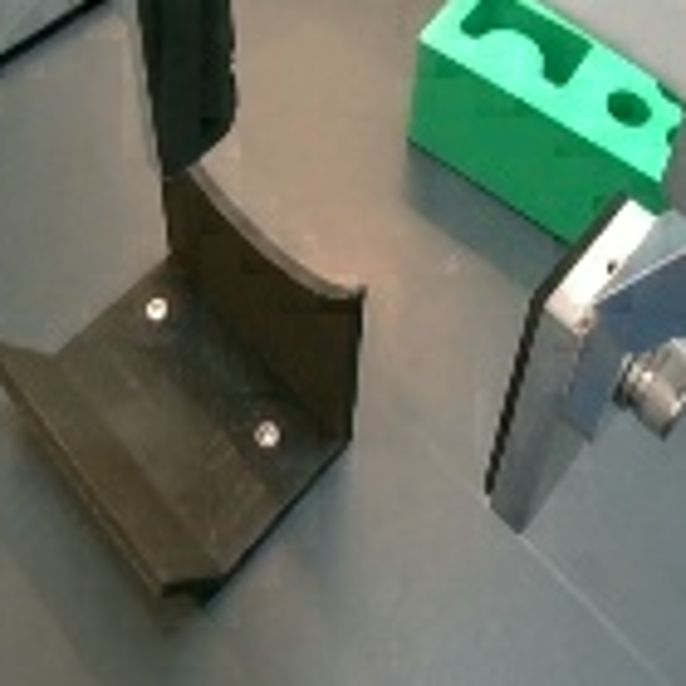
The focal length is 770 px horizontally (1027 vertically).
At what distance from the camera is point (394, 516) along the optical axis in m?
0.327

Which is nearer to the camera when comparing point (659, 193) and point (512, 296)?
point (659, 193)

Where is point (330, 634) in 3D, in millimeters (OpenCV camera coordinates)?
(-5, 87, 299)

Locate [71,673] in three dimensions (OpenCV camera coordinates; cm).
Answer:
(-10.5, 9.6, 28.4)

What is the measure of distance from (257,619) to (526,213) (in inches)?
8.78

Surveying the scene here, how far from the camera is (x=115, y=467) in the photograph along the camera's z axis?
30.9 cm

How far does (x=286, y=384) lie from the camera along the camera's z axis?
34.7cm

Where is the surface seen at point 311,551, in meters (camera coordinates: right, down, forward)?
(-0.013, 0.066, 0.316)

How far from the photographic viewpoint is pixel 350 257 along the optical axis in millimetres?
401

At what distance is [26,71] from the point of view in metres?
0.459

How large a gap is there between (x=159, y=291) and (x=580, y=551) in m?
0.213

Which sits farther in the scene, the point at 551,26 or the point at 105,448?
the point at 551,26

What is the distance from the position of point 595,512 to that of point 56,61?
36.3cm

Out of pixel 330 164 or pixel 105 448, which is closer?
pixel 105 448

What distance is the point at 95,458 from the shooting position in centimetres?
30.5

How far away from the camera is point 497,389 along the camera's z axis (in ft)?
1.195

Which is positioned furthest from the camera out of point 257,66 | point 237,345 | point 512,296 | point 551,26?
point 257,66

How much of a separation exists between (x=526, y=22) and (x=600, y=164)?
3.58 inches

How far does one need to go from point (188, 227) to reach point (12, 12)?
0.657 ft

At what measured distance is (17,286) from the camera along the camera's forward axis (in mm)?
378

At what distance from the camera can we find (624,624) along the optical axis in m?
0.308

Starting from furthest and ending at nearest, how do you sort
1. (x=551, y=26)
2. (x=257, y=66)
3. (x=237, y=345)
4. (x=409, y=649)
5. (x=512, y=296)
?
(x=257, y=66), (x=551, y=26), (x=512, y=296), (x=237, y=345), (x=409, y=649)

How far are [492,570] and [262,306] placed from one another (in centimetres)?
13.0
